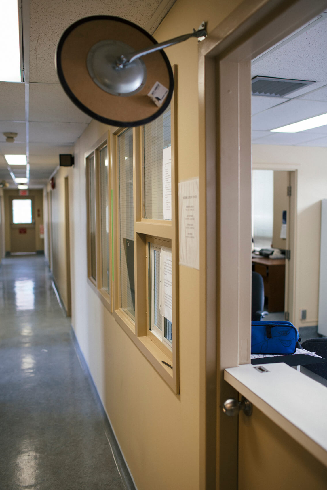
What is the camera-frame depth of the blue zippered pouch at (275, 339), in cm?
214.8
